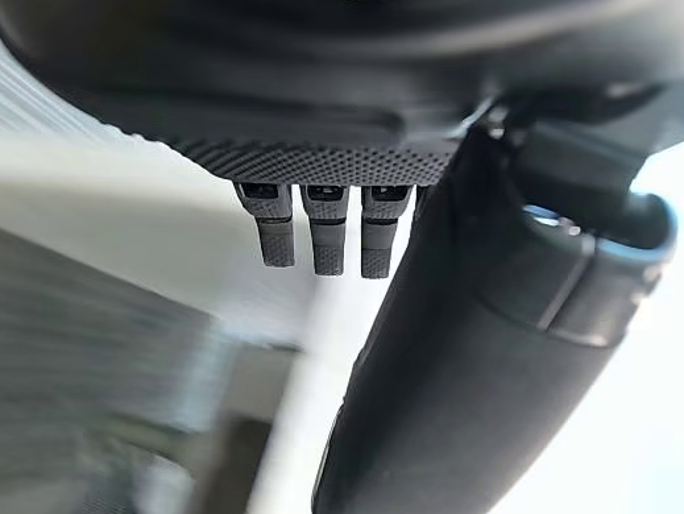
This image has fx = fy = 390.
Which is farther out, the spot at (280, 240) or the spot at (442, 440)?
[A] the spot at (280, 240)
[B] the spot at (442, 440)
A

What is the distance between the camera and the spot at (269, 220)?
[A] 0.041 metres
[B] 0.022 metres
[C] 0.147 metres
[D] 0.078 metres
C

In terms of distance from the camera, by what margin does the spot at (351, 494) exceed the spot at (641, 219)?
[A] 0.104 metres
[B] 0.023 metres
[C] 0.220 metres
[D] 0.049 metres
B

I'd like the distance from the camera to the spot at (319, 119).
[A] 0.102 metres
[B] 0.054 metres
B

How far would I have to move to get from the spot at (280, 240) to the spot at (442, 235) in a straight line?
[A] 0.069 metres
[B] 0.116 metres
B

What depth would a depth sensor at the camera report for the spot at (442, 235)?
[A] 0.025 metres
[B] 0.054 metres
B

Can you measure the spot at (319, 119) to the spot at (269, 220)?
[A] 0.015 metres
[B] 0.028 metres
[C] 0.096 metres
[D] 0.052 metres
C

